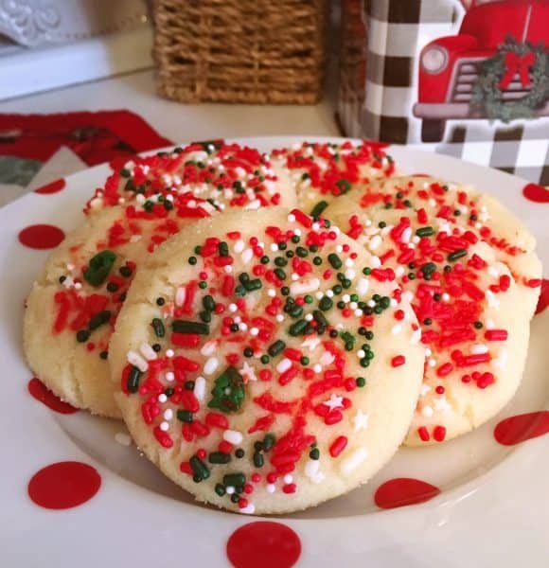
(1) I'm wondering whether the cookie with sprinkles at (266, 363) is less wide than 4.5 inches. Reply YES or NO.
Solution: YES
(2) What's the distance from my viewpoint to the green sprinkle at (228, 391), in inches? Reply in plain English.
Solution: The depth is 9.9 inches.
(3) What is the real-world size of the stack of cookies at (286, 315) at its longest, in inches? Reply in plain English.
Solution: It measures roughly 5.1 inches.
(4) If you measured the green sprinkle at (228, 391) with a tape, what would you get along its longest side, in inches? Reply in plain English.
Solution: I'd guess 0.4 inches.
(5) How far away from the viewer does the stack of cookies at (286, 315) sit, in inches? Reply in plain English.
Solution: About 10.3 inches.
(6) Estimate the true distance between the cookie with sprinkles at (266, 363) and the green sprinkle at (228, 391). Answer in inches. Reply in plain English.
Solution: About 0.4 inches, straight-line.
(7) open gripper how much for the green sprinkle at (228, 391), in inches? Reply in plain English.
Solution: roughly 0.3 inches
